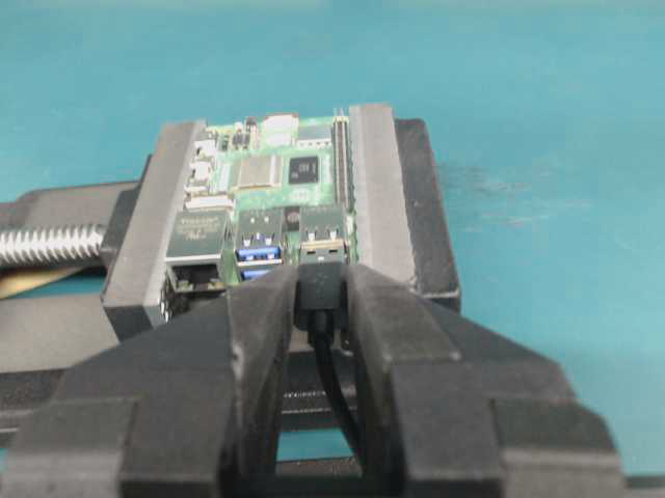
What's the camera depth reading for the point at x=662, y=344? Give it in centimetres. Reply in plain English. Approximately 21.7 cm.
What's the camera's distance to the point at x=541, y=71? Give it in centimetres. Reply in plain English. I'd estimate 37.0 cm.
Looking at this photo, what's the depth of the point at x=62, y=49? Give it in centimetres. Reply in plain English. 45.7 cm or so.
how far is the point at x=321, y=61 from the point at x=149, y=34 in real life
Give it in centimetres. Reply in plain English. ~13.2 cm
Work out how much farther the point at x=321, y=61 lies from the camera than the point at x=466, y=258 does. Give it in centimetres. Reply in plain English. 14.9 cm farther.
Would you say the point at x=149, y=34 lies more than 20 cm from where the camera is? Yep
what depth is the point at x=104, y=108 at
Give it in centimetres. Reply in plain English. About 38.5 cm from the camera.
